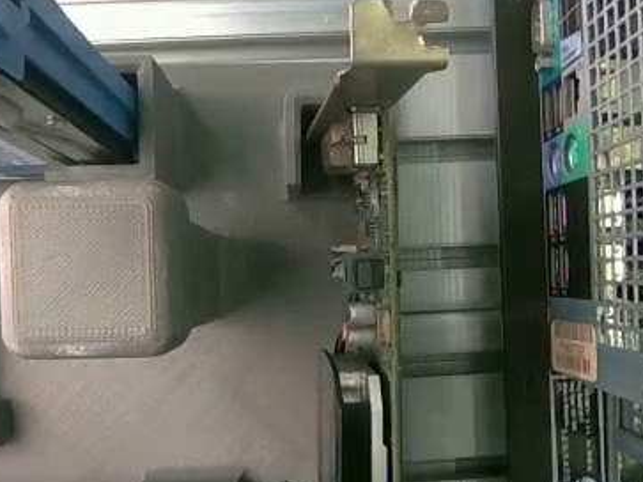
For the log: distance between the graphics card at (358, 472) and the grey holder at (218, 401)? 3.6 in.
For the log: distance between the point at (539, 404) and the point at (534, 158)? 3.4 in.
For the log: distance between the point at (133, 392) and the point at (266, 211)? 3.2 in.
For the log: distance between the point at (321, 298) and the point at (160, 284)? 5.7 in.
